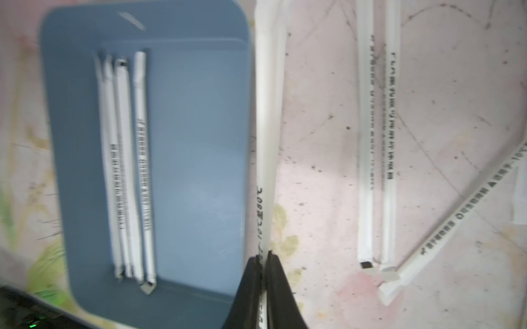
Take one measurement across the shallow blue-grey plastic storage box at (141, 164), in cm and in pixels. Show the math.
Actual size: about 18.9 cm
Edges: (55, 164), (247, 164)
Size in the image = 247 - 55 = 192 px
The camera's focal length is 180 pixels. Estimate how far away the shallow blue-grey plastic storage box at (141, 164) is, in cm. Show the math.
Depth = focal length * actual size / size in the image = 180 * 18.9 / 192 = 17.7 cm
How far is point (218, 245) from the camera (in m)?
0.189
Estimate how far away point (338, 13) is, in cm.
14.4
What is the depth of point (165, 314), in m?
0.189
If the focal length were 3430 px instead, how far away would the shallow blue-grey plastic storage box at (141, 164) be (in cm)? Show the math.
Depth = focal length * actual size / size in the image = 3430 * 18.9 / 192 = 337.6 cm
